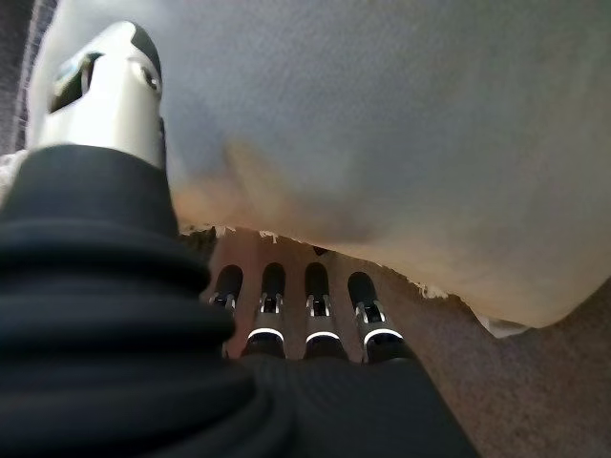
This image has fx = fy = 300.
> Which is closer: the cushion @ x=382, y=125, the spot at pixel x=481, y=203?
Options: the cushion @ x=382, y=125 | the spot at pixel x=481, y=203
the cushion @ x=382, y=125
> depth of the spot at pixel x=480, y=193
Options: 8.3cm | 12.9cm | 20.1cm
20.1cm
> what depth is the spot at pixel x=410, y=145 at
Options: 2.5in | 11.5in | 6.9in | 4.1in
6.9in
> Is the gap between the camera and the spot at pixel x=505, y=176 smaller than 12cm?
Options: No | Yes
No
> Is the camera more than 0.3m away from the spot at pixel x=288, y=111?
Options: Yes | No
No
